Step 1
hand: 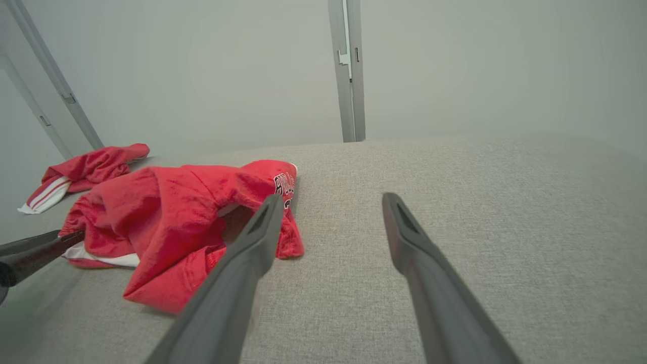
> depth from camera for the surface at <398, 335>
roughly 16.8 cm
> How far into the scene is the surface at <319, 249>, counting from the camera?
roughly 23.6 cm
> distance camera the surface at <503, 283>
roughly 18.8 cm
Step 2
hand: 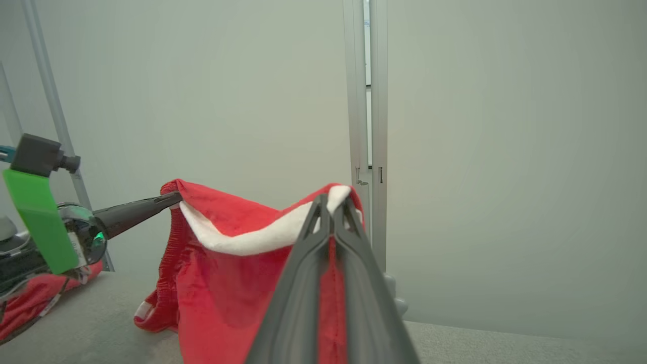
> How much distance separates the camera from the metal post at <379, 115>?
roughly 46.3 cm
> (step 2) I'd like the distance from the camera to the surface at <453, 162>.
roughly 43.7 cm
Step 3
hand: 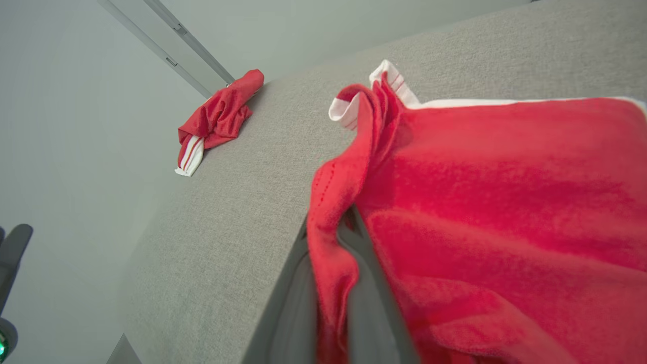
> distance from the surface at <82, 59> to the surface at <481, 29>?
roughly 91.2 cm
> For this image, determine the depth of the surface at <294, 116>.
roughly 31.6 cm
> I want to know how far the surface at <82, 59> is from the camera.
roughly 63.7 cm
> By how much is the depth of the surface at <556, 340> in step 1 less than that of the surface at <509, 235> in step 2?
27.8 cm
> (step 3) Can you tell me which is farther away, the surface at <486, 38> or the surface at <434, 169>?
the surface at <486, 38>
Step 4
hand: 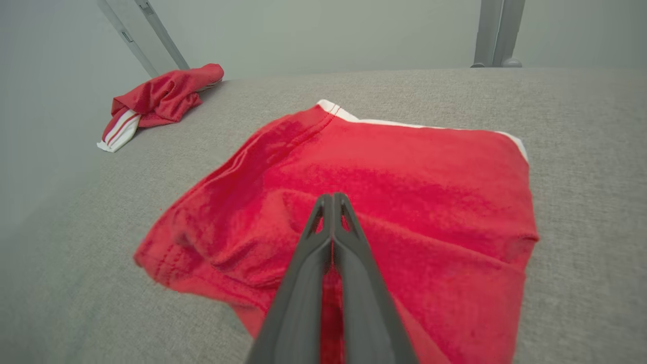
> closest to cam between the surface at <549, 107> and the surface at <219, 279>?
the surface at <219, 279>
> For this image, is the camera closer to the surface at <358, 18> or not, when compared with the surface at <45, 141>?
yep
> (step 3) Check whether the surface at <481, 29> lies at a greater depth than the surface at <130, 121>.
nope
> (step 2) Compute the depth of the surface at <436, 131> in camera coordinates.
roughly 43.7 cm
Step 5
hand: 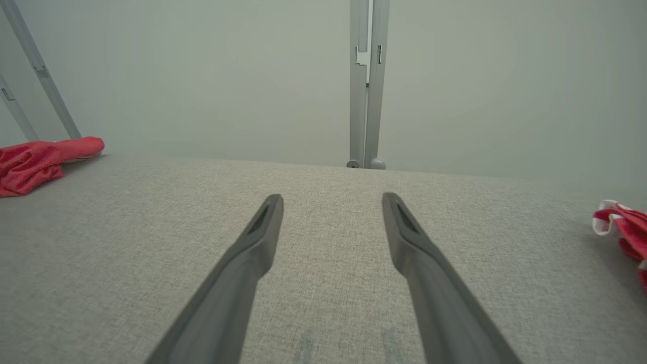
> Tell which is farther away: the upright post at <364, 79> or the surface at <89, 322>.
the upright post at <364, 79>
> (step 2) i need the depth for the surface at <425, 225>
roughly 47.4 cm
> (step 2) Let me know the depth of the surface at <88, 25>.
roughly 62.2 cm
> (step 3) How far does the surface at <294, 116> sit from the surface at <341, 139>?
roughly 10.4 cm
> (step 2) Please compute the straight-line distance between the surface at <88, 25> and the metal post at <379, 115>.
roughly 79.9 cm
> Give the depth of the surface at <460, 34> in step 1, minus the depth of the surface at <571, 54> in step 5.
14.6 cm
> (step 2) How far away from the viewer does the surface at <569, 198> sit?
roughly 39.0 cm
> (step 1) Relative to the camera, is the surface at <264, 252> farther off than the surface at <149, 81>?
nope
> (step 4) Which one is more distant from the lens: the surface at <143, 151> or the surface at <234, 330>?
the surface at <143, 151>
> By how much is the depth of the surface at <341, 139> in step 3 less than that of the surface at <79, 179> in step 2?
54.0 cm
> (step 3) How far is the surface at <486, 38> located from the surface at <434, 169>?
roughly 17.4 cm
